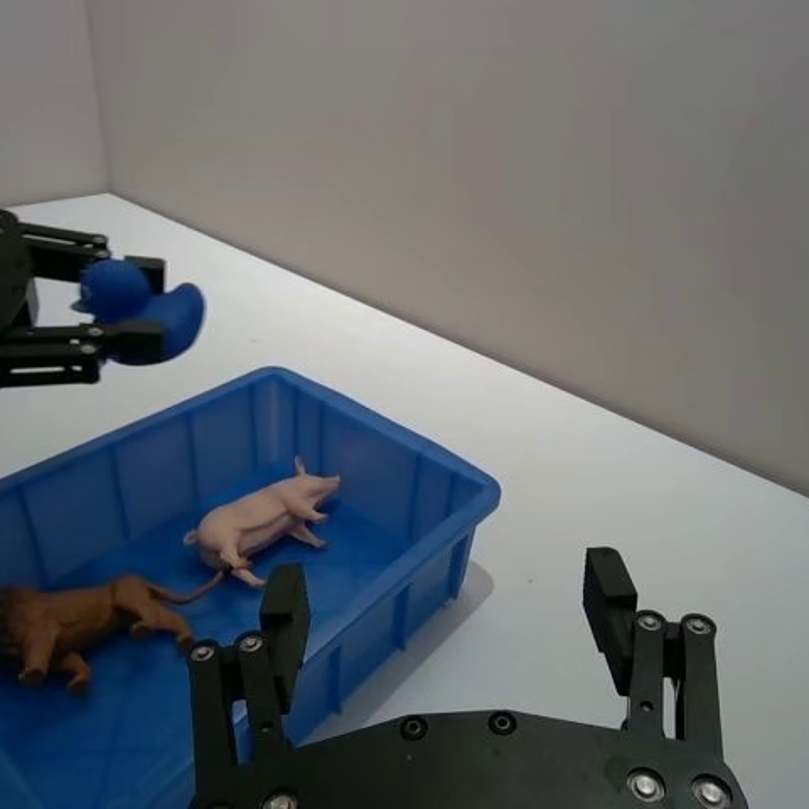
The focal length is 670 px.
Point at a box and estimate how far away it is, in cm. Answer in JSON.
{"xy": [101, 513], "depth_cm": 34.8}
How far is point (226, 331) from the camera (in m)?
0.599
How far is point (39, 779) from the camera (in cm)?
26.2
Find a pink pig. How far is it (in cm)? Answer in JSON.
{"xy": [245, 526], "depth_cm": 35.8}
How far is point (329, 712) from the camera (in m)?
0.298
